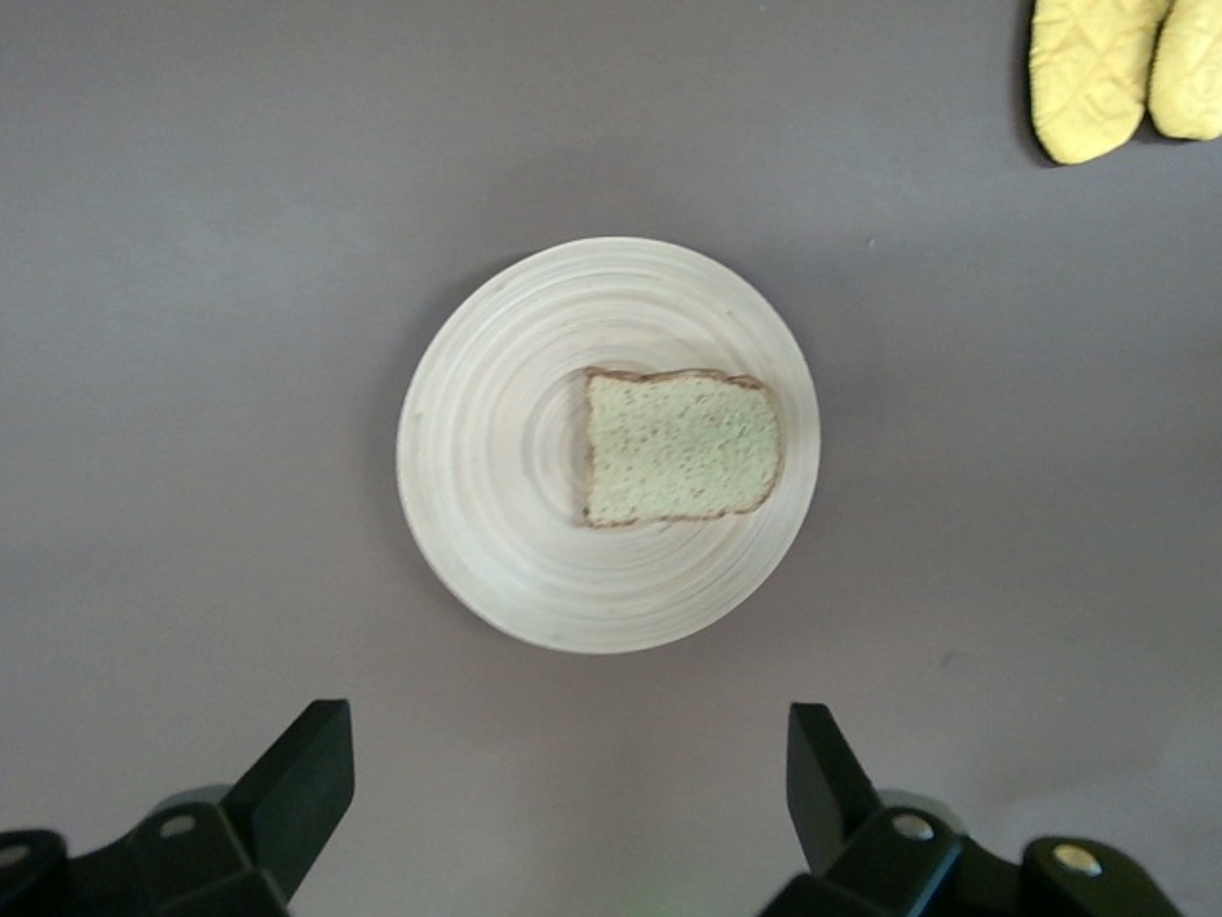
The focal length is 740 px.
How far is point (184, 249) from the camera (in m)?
0.479
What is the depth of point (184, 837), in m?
0.102
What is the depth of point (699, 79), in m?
0.511
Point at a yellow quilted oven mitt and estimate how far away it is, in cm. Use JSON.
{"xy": [1093, 46], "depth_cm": 53.5}
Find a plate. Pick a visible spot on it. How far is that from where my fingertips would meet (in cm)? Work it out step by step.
Where the fingertips would meet: at (570, 746), depth ~ 16.4 cm
Plate: at (493, 409), depth ~ 52.7 cm
Ahead = object depth - fingertip depth = 52.7 - 16.4 = 36.3 cm
Right of the fingertips ~ -7.8 cm
Down from the fingertips ~ -10.3 cm
Straight-line distance = sqrt(ahead**2 + right**2 + down**2) = sqrt(36.3**2 + (-7.8)**2 + (-10.3)**2) = 38.5 cm
